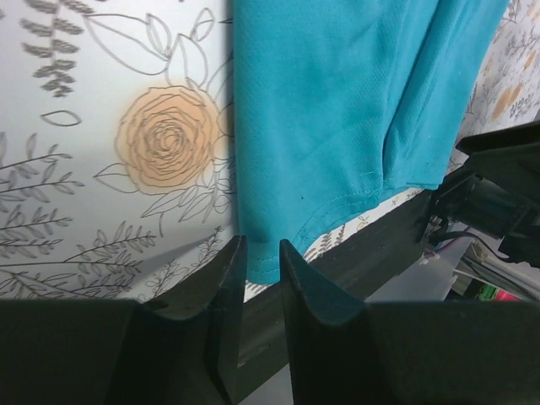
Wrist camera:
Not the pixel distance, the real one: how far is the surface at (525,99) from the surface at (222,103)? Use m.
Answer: 0.494 meters
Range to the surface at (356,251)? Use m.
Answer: 0.287 meters
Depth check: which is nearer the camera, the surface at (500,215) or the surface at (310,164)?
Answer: the surface at (310,164)
